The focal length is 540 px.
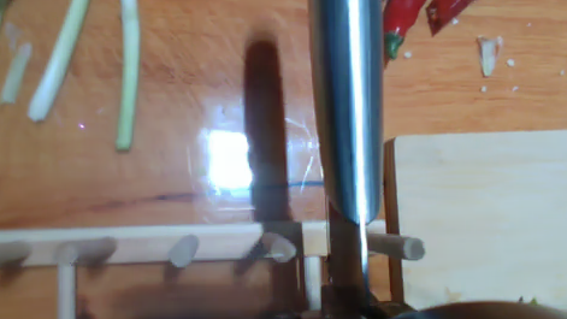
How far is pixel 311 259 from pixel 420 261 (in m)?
0.059

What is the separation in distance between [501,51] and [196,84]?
0.605 ft

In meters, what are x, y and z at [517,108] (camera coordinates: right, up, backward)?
(0.139, 0.030, -0.336)

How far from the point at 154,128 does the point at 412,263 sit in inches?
6.37

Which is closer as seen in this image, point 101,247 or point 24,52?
point 101,247

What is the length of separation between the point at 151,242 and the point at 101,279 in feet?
0.115

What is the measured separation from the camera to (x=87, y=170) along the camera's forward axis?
29.9 cm

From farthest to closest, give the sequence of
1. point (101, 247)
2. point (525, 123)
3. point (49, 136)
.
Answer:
point (525, 123)
point (49, 136)
point (101, 247)

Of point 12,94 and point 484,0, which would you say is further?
point 484,0

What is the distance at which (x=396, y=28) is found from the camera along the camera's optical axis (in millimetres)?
318

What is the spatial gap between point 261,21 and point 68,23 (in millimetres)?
110

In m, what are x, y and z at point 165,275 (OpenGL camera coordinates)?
(-0.065, -0.064, -0.297)

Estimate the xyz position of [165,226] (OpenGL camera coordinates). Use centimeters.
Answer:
(-6.5, -3.7, -29.7)

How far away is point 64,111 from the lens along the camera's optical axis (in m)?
0.301

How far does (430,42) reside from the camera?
335 mm

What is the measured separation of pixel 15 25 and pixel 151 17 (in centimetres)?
7.6

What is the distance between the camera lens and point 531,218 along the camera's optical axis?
0.310 m

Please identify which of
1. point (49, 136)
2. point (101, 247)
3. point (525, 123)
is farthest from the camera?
point (525, 123)

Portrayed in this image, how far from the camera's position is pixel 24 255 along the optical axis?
27.1cm

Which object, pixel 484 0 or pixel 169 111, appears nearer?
pixel 169 111

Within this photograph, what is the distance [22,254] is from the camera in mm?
266

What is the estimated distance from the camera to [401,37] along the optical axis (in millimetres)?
317

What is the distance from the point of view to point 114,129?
11.93 inches
